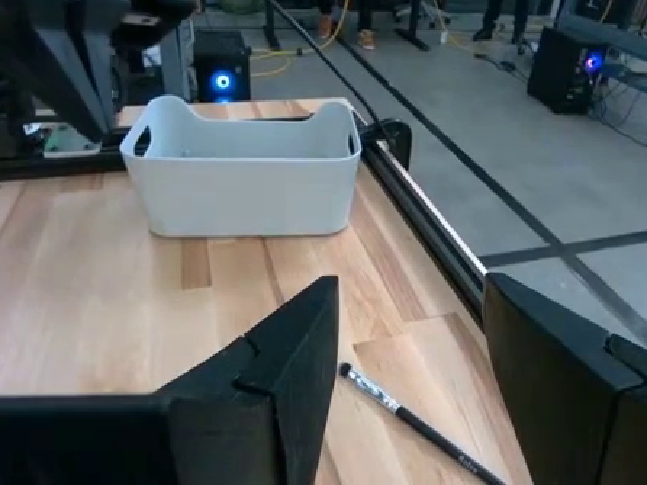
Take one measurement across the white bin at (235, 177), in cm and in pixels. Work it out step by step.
Real size ≈ 18.1 cm
Edges: (126, 166), (356, 166)
Size in pixels = 356 - 126 = 230 px
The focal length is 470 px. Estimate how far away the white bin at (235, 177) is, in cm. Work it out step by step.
Depth = focal length * real size / size in pixels = 470 * 18.1 / 230 = 37.0 cm
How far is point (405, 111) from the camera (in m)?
3.127
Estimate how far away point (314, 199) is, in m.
0.409
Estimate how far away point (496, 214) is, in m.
2.135
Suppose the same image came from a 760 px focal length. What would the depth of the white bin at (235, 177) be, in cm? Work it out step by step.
Depth = focal length * real size / size in pixels = 760 * 18.1 / 230 = 59.8 cm
